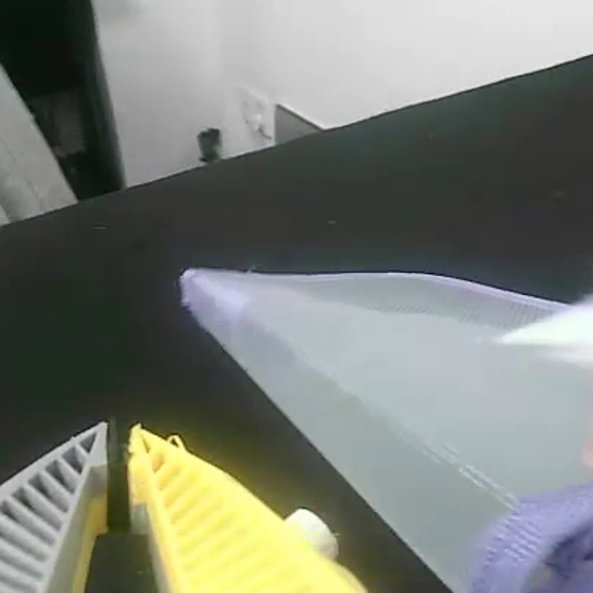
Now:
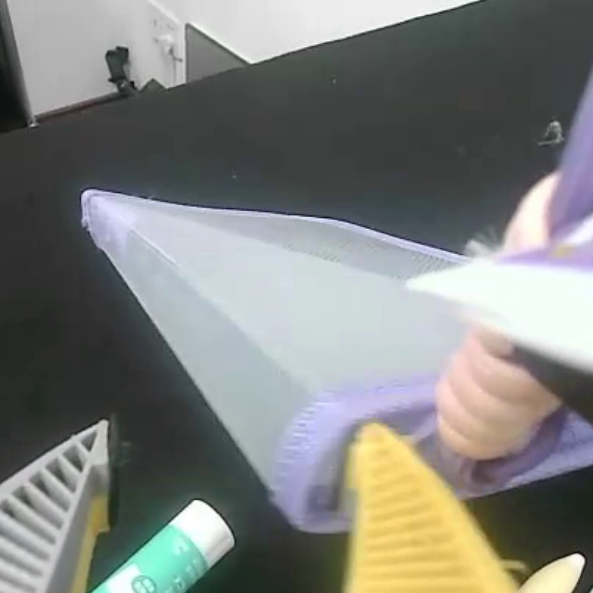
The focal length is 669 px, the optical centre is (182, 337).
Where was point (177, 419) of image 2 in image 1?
[281, 437]
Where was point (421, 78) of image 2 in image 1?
[512, 136]
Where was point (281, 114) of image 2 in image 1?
[374, 171]
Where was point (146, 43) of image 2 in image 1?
[237, 123]
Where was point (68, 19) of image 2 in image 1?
[166, 105]
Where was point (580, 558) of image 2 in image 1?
out of view
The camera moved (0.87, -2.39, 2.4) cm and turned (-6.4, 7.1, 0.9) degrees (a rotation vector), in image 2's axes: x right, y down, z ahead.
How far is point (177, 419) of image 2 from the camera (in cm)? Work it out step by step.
Same point in image 1: (281, 437)
Lens distortion: small
With the camera's turn undone = (281, 437) rotated by (6.4, -7.1, -0.9) degrees = (198, 360)
Disparity in y = 360 − 419 = -59 px
Pixels from centre = 360 − 337 = 23 px
Depth = (focal length × move down − pixels from centre × move ahead) / disparity = (669 × (-2.39) − 23 × 2.4) / (-59) = (-1598.91 − 55.2) / (-59) = -1654.11 / (-59) = 28.0 cm
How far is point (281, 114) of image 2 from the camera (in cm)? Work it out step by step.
Same point in image 1: (374, 171)
Lens distortion: small
With the camera's turn undone = (374, 171) rotated by (6.4, -7.1, -0.9) degrees = (289, 92)
Disparity in y = 92 − 114 = -22 px
Pixels from centre = 92 − 337 = -245 px
Depth = (focal length × move down − pixels from centre × move ahead) / disparity = (669 × (-2.39) − (-245) × 2.4) / (-22) = (-1598.91 − (-588)) / (-22) = -1010.91 / (-22) = 46.0 cm
